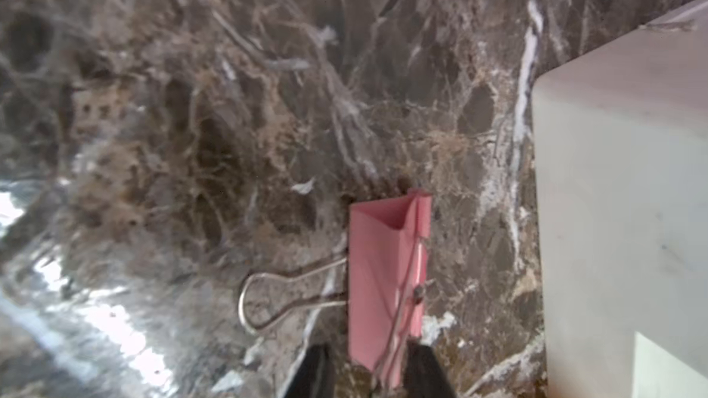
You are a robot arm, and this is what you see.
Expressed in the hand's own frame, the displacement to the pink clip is 0.004 metres right, 0.003 metres up and 0.023 metres forward.
